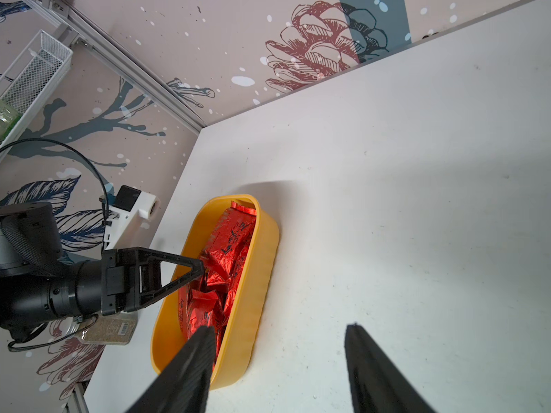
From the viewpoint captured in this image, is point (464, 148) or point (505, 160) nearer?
point (505, 160)

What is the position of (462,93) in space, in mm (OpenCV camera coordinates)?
(223, -126, 273)

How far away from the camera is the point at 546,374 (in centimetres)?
16.1

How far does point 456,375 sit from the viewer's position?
0.613 feet

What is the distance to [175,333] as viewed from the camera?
365 mm

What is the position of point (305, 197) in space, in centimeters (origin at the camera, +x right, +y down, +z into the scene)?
(4.7, -1.4, 35.9)

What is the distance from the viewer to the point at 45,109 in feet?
1.75

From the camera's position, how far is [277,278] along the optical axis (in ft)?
1.09

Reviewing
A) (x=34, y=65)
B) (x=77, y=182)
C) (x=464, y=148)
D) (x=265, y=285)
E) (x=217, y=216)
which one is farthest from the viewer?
(x=77, y=182)

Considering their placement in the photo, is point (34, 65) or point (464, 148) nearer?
point (464, 148)

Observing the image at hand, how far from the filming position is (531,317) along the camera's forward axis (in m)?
0.17

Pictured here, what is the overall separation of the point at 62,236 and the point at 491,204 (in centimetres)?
79.5

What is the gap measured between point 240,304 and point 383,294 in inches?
6.21

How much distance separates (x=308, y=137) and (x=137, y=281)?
1.067 feet

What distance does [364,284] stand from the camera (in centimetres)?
25.6

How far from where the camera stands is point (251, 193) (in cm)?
45.1

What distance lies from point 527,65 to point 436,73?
0.286 ft
